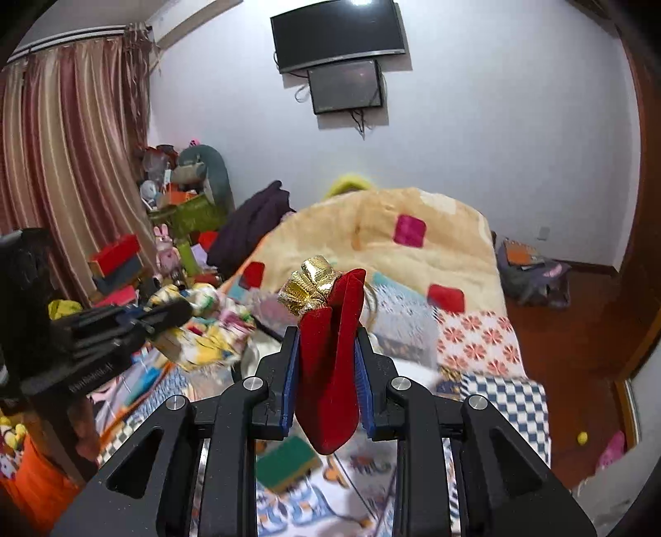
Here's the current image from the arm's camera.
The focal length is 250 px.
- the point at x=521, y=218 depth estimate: 119cm
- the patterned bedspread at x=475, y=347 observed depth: 37cm
